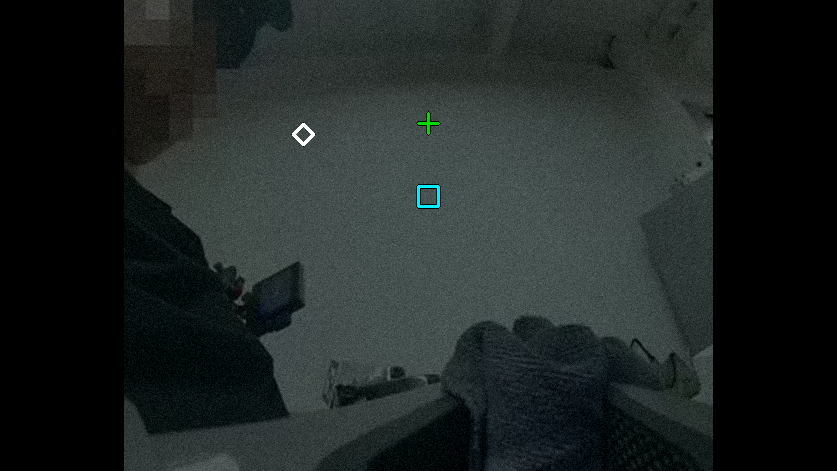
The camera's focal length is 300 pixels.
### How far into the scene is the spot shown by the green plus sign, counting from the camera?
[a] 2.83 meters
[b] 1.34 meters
[b]

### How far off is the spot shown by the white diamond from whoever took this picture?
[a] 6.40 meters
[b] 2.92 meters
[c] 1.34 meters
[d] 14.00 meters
[c]

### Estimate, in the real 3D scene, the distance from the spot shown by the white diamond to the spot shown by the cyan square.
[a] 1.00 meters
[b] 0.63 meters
[b]

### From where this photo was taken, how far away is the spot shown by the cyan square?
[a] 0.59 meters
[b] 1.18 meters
[b]

